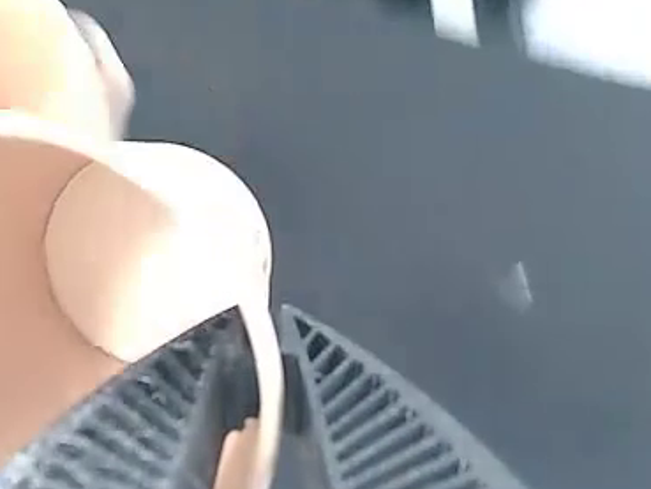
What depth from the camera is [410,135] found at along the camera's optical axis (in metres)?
0.455

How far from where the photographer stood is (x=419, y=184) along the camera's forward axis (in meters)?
0.442

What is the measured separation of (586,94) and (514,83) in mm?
46

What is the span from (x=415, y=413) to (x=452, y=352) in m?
0.305

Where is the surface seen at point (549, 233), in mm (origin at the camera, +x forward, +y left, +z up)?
(445, -123, 6)

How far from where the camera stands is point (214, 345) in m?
0.118

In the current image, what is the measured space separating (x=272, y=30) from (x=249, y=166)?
9.6 centimetres

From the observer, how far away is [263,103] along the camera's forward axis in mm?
445

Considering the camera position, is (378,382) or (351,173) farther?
(351,173)

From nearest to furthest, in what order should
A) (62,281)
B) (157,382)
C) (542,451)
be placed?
(157,382) < (62,281) < (542,451)

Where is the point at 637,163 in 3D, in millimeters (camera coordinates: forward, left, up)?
(477, -185, 48)

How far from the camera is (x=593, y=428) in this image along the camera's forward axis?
402 mm

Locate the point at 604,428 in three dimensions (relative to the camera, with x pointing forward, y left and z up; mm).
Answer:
(403, -136, -89)

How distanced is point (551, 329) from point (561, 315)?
11mm

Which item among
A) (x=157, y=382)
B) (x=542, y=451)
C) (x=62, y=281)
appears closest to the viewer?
(x=157, y=382)

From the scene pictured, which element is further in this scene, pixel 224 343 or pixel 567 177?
pixel 567 177

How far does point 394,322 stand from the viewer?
1.328 ft

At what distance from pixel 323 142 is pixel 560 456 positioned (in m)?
0.200

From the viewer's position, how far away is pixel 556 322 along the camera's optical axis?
0.423 m

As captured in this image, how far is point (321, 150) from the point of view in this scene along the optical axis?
1.441 feet

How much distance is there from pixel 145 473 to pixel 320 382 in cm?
3.0

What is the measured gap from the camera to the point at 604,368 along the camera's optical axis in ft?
1.368
